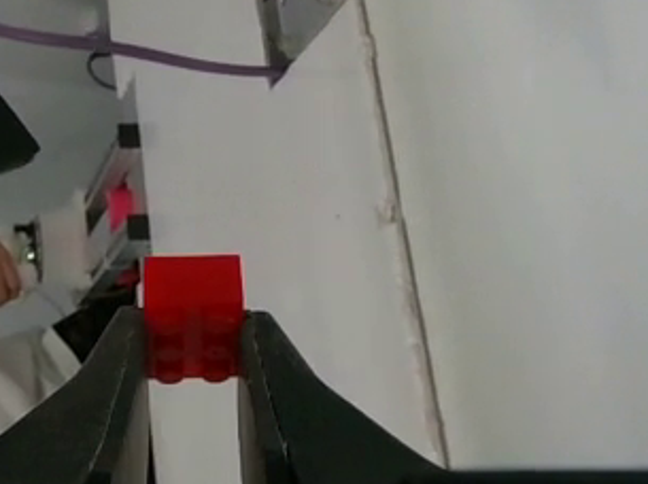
viewer distance to the point at [610, 395]: 12.3 in
Euclidean distance the point at [544, 272] to the point at [211, 60]: 16.5 in
the point at [211, 60] depth: 26.9 in
dist the point at [18, 62] to the point at [202, 164]: 35.0 in
more distant: the point at [18, 62] or the point at [472, 52]: the point at [18, 62]
farther item, the point at [202, 164] vs the point at [587, 243]: the point at [202, 164]
